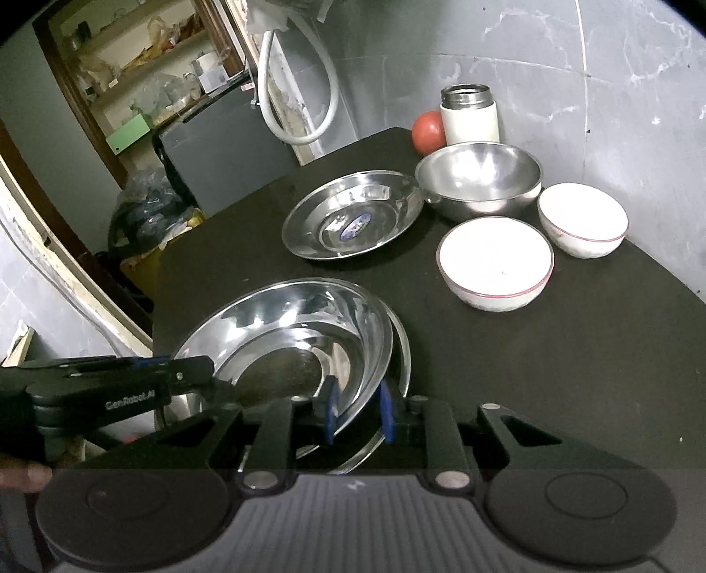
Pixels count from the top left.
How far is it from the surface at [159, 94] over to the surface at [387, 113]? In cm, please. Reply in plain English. The Euclidean distance from the surface at [159, 94] to the surface at [387, 113] measures 154.9 centimeters.
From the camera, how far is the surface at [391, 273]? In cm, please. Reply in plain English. The camera sees the surface at [391, 273] at a depth of 29.3 centimeters.
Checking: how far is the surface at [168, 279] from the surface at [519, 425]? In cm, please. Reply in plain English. The estimated distance from the surface at [519, 425] to the surface at [168, 279] is 47.3 centimeters.
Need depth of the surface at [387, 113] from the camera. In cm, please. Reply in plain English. Seen from the camera, the surface at [387, 113] lies at a depth of 54.1 centimeters.
